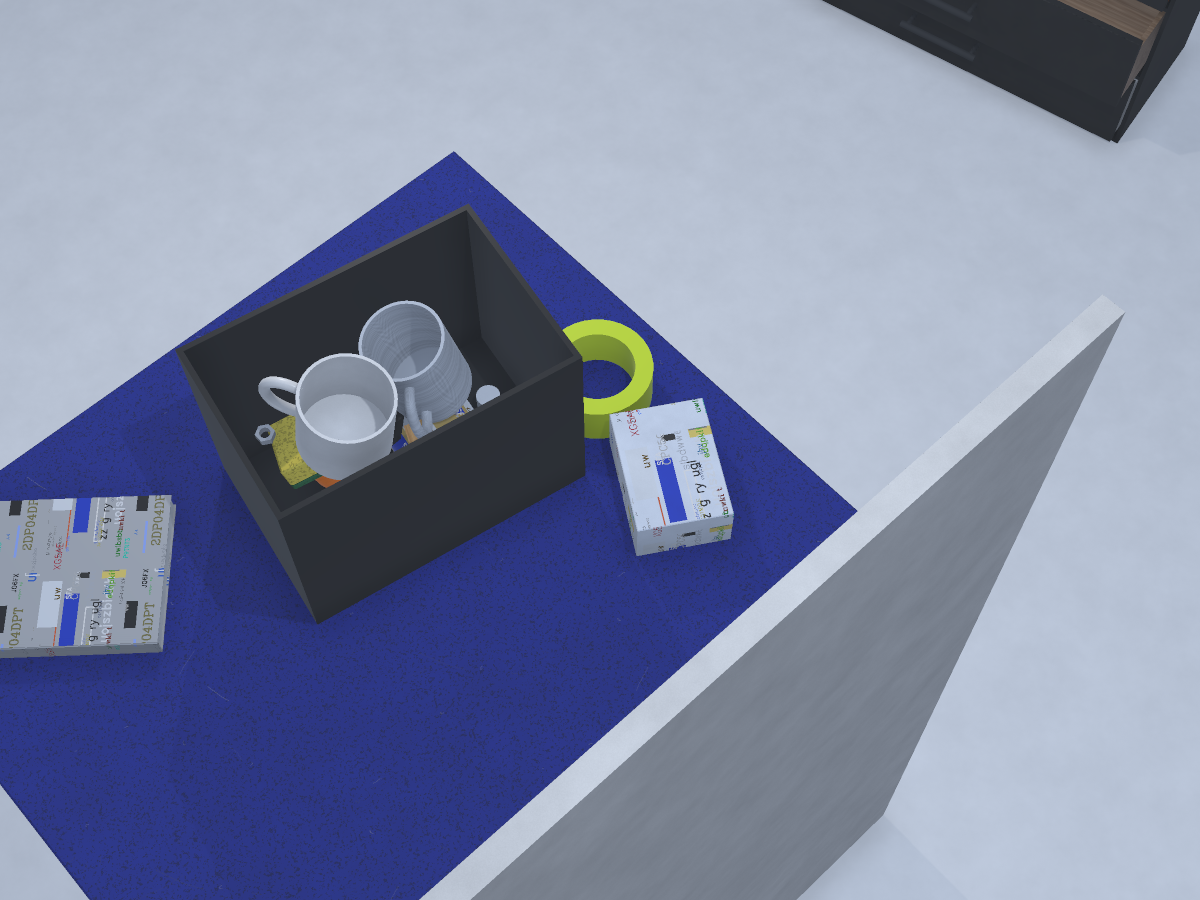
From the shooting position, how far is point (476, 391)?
1722 millimetres

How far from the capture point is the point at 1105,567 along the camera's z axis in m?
2.35

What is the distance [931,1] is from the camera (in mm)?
2569

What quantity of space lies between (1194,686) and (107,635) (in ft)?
4.74

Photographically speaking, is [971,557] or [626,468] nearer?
[971,557]

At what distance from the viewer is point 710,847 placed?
4.669 feet

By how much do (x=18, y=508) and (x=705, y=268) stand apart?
49.42 inches

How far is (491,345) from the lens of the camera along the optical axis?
1734mm

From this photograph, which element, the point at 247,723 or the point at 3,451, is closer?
the point at 247,723

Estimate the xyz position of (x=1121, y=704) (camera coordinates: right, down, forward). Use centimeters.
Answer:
(69.8, 34.0, 225.6)

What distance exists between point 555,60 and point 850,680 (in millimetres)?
1693

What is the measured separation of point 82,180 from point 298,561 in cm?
143.3

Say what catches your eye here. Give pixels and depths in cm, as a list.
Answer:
- box [670,477]: 161.4 cm

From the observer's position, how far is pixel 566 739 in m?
1.54

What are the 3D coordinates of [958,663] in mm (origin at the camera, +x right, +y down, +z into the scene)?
(486, 289, 2286)

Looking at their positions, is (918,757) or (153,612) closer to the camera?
(153,612)

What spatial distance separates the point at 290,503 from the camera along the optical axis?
1.66 m

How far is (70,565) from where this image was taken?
1.61 metres
